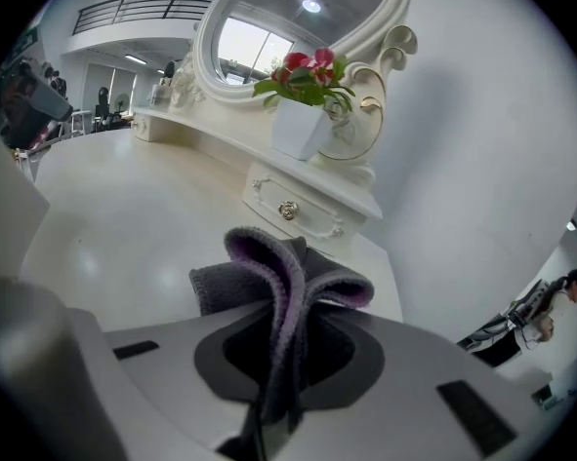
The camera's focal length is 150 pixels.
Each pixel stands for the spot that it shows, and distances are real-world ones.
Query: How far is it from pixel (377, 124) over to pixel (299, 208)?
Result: The vector from pixel (377, 124) to pixel (299, 208) has a length of 20.0 centimetres.
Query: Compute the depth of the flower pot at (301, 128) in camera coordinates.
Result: The distance between the lens and the flower pot at (301, 128) is 15.8 centimetres.
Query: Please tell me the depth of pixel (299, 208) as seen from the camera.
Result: Pixel (299, 208) is at a depth of 17.8 centimetres.
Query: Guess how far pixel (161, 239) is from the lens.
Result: Pixel (161, 239) has a depth from the camera of 12.6 centimetres.
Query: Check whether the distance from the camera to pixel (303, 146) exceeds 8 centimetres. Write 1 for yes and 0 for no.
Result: 1
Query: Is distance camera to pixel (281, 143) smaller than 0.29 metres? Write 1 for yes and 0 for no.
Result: 1
